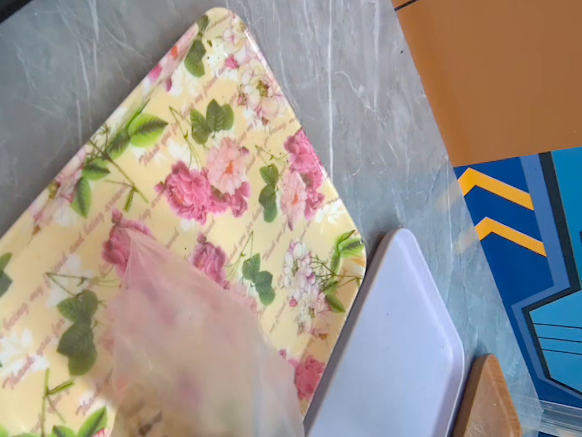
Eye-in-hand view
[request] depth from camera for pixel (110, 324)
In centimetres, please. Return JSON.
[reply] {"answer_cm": 16.7}
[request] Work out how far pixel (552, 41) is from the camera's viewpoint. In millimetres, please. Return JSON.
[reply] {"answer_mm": 438}
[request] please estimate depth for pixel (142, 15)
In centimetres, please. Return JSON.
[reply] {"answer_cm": 20.0}
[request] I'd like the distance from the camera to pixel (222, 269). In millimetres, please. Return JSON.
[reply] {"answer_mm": 227}
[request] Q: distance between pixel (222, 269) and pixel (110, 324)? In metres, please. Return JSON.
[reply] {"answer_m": 0.077}
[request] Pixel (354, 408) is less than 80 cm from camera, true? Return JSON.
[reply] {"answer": true}
